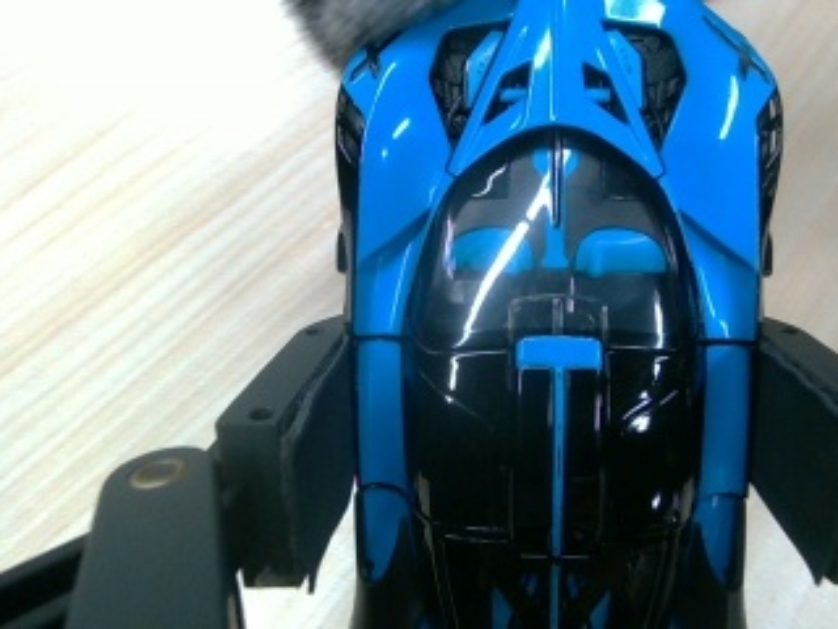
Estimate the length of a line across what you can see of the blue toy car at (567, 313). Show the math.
True span ≈ 5.7 cm
Edge pixels: (346, 313), (758, 313)
Span in pixels = 758 - 346 = 412 px
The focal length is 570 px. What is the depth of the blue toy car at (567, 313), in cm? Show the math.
Distance from the camera = focal length * true span / span in pixels = 570 * 5.7 / 412 = 7.9 cm
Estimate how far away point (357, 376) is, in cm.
8.0
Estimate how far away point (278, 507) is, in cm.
6.2
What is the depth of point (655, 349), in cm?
7.3
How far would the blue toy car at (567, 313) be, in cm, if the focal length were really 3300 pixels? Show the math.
Distance from the camera = focal length * true span / span in pixels = 3300 * 5.7 / 412 = 45.7 cm
